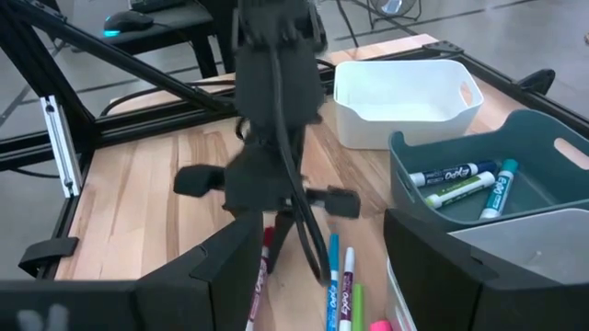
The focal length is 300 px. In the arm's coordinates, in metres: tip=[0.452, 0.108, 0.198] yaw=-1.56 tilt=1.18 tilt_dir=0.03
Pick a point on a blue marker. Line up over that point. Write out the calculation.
Blue marker: at (334, 239)
Where the gripper would land: below the image
Offset right in the image ~ 0.020 m
Offset up in the image ~ 0.122 m
Image right, in the arm's axes = (cos(yaw), sin(yaw)) = (cos(-1.56), sin(-1.56)) = (0.011, -1.000)
Image up, in the arm's axes = (-sin(yaw), cos(yaw)) = (1.000, 0.011)
Move = offset right * image right + offset up * image up = 0.020 * (0.011, -1.000) + 0.122 * (1.000, 0.011) = (0.122, -0.019) m
Goal = tip + move = (0.452, 0.108) + (0.122, -0.019) = (0.574, 0.089) m
Length of the move = sqrt(0.122**2 + (-0.019)**2) = 0.123 m
Lined up already (within 0.02 m)? 0.123 >= 0.02, so no
